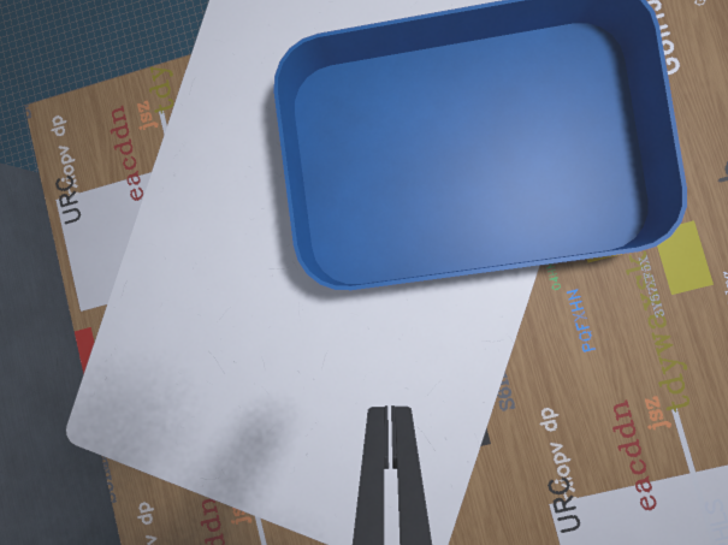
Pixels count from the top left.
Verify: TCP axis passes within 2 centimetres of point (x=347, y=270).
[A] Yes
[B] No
[B] No
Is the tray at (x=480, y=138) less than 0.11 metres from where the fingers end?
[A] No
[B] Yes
[A] No
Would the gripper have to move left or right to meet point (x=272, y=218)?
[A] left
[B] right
[A] left
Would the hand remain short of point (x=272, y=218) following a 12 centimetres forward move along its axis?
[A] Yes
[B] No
[A] Yes
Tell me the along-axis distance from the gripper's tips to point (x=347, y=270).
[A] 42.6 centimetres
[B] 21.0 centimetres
[B] 21.0 centimetres
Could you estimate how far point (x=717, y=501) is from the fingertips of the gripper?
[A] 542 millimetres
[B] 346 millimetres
[B] 346 millimetres
